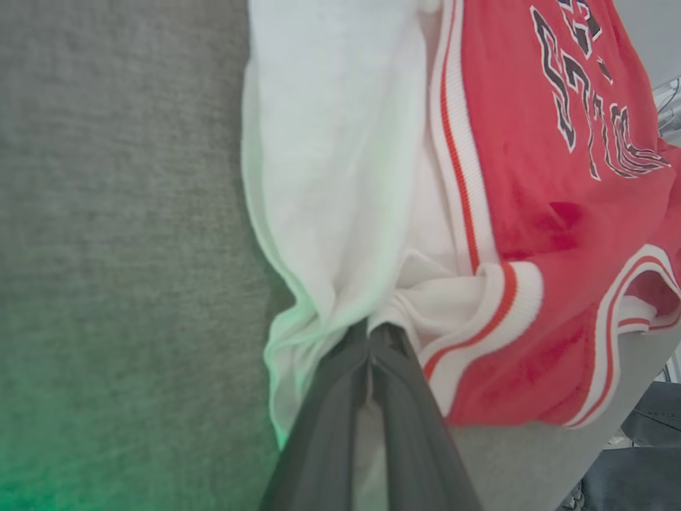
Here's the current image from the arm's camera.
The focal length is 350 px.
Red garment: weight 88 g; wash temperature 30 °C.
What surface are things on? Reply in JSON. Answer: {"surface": "plain grey, with a green tint in one corner"}
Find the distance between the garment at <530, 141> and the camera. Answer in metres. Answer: Roughly 0.144 m
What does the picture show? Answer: A gripper is at a piece of white fabric next to a red garment with white striped trim and black lettering, all on a grey surface.
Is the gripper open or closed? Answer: Closed, or nearly so
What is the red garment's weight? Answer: 88 g
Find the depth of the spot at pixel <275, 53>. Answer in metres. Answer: Roughly 0.083 m
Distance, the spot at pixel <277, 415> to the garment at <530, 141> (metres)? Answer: Roughly 0.144 m
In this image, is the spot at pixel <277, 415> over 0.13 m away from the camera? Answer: No
